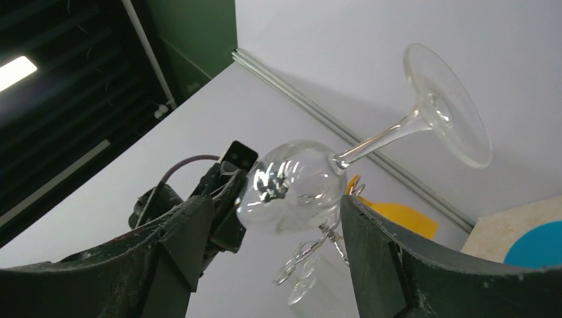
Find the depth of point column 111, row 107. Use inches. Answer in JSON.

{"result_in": 86.1}

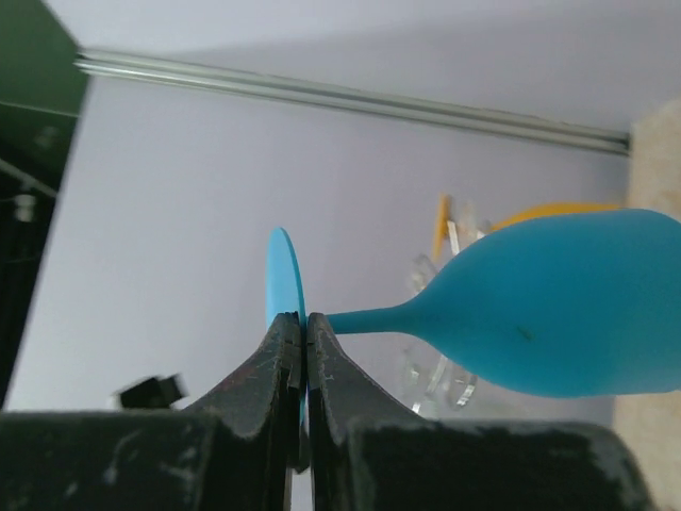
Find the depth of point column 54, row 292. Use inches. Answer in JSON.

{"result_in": 29.3}

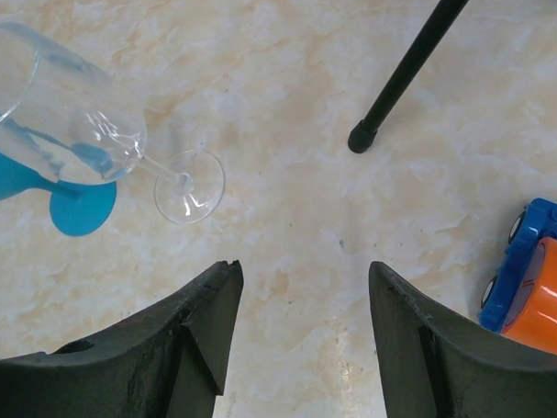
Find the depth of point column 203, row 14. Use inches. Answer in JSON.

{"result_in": 16.0}

